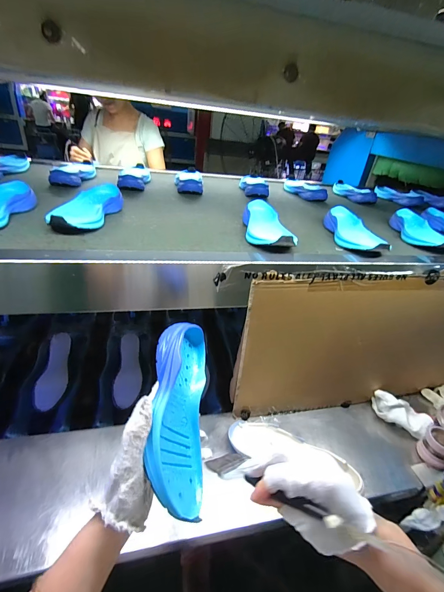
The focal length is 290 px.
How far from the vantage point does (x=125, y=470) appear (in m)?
0.291

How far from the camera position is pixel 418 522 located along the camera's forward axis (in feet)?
2.111

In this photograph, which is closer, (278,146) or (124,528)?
(124,528)

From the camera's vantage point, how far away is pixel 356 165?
1381 mm

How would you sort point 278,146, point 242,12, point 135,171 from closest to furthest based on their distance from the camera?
point 242,12 → point 135,171 → point 278,146

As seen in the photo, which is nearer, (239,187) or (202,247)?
(202,247)

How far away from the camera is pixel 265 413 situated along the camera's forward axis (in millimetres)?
729

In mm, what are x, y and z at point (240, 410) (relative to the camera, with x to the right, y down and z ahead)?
(45, 279, 710)

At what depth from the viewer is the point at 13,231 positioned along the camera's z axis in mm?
517

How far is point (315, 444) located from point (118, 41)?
0.781 m

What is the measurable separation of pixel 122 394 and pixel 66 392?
0.144 metres

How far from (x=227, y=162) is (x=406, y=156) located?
1361 millimetres

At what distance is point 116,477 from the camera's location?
28.9 centimetres

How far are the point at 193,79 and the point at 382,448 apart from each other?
2.815 feet

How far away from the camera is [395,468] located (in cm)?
68.2

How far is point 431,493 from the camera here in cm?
62.7

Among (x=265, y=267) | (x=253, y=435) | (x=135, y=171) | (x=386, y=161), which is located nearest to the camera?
(x=265, y=267)

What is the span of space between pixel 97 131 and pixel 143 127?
23.2 centimetres

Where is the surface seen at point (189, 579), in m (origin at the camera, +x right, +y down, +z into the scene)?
(-0.107, 0.935, 0.959)

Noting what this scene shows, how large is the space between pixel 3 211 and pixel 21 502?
0.539m

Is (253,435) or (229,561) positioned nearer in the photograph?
(253,435)

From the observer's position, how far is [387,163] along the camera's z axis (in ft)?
4.183

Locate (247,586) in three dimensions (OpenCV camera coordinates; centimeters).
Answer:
(8.8, 99.7, 99.7)
